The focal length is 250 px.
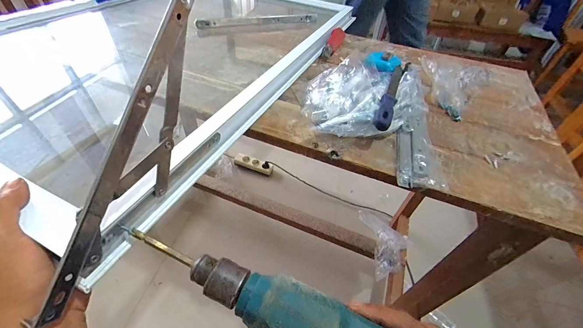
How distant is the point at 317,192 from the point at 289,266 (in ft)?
1.12

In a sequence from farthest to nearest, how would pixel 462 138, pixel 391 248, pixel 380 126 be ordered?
pixel 391 248 → pixel 462 138 → pixel 380 126

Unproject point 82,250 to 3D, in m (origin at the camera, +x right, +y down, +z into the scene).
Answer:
(-0.162, 0.067, 0.197)

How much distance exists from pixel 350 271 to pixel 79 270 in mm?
917

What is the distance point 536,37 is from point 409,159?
2391mm

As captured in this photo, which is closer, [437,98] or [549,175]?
[549,175]

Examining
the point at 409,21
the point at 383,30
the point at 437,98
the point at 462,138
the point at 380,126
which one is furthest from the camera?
the point at 383,30

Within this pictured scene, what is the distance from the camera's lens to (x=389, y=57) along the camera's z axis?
51.3 centimetres

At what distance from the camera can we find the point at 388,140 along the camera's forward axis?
1.266 ft

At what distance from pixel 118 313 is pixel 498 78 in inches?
49.93

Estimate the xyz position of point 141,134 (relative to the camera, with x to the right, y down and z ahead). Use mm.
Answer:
(-124, -25, 210)

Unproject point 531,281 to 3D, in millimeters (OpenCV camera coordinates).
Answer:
(1036, 509, 1098)

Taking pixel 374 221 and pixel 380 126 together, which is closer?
pixel 380 126

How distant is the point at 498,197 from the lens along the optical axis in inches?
12.84

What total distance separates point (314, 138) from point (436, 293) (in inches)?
16.47

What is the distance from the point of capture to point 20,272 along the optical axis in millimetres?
198

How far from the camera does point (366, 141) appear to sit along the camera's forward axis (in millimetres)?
378

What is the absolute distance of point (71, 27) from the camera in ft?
1.78

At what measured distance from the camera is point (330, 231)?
0.89 meters

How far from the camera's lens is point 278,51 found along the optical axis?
56.2cm

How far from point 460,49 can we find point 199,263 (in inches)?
100.34

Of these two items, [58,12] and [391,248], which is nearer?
[58,12]

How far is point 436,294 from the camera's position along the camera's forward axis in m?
0.52
